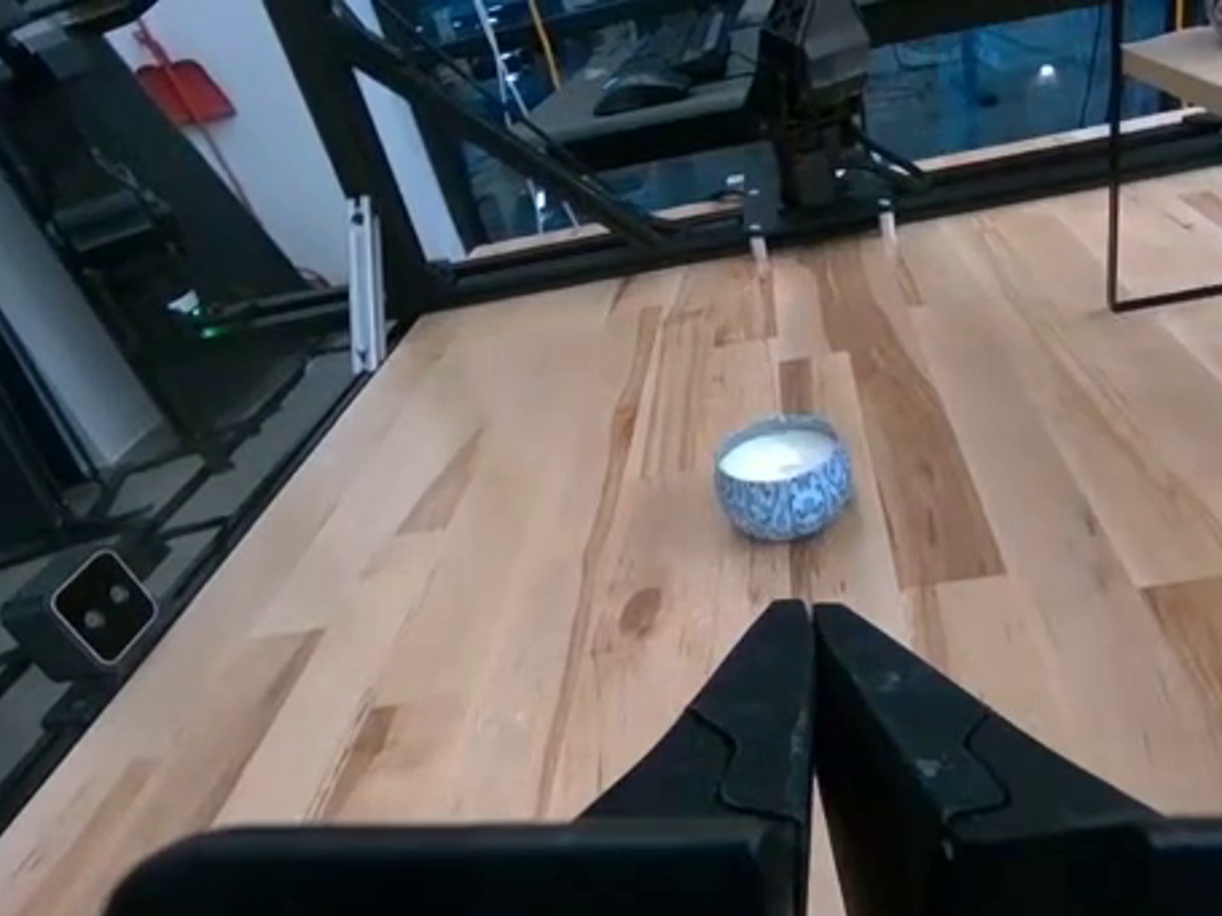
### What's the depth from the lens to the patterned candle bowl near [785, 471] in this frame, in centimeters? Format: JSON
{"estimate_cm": 40.0}

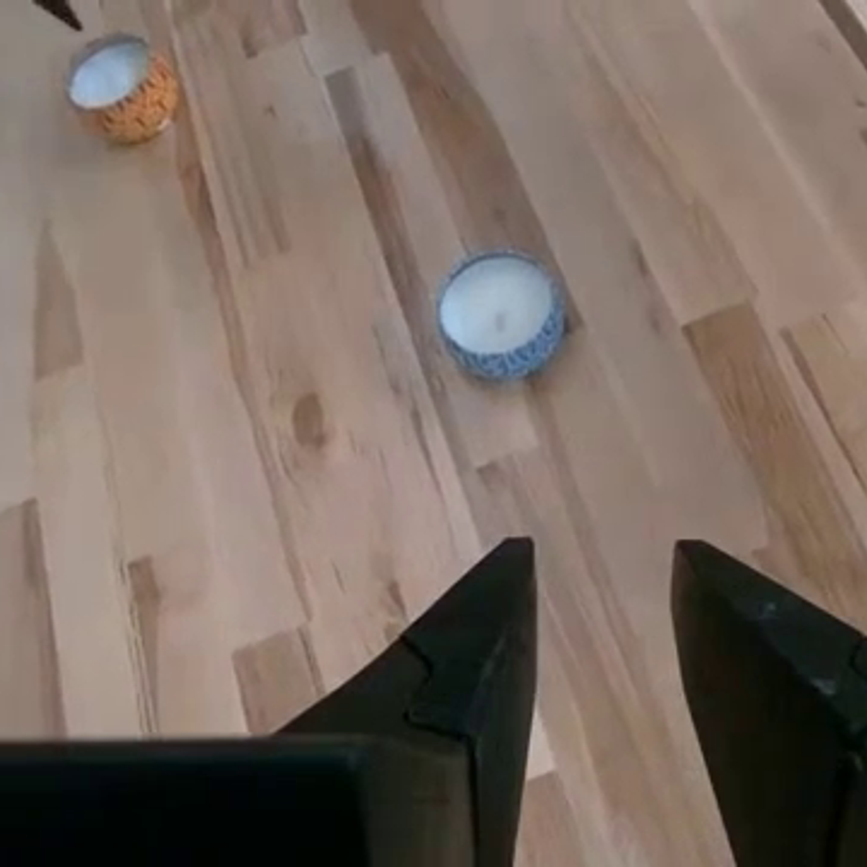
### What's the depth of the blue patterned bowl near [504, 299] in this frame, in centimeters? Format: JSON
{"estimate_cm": 38.6}

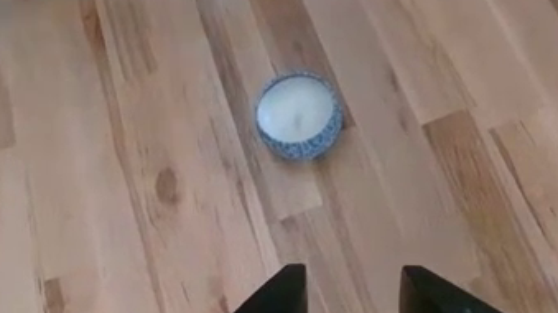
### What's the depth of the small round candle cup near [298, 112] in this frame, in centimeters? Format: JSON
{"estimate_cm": 38.5}

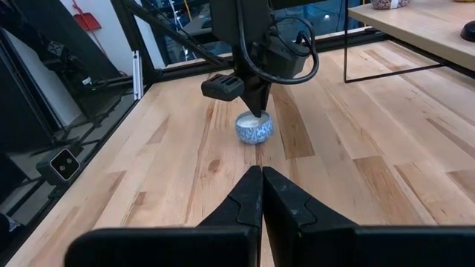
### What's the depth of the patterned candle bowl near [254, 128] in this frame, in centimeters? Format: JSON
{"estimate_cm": 38.3}

